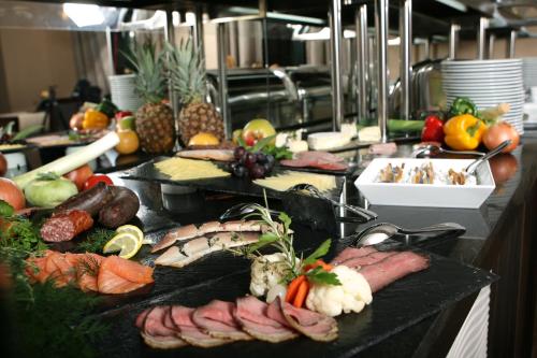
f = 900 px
In this image, the depth of the black stone platter seen at (350, 326) is roughly 1.17 m.
Physically, the white rectangular bowl seen at (425, 189) is about 0.25 m in length.
The distance between the camera and the white rectangular bowl seen at (425, 189) comes out to 1.61 m.
The distance from the white rectangular bowl seen at (425, 189) to the black stone platter seen at (350, 326) is 0.50 m.
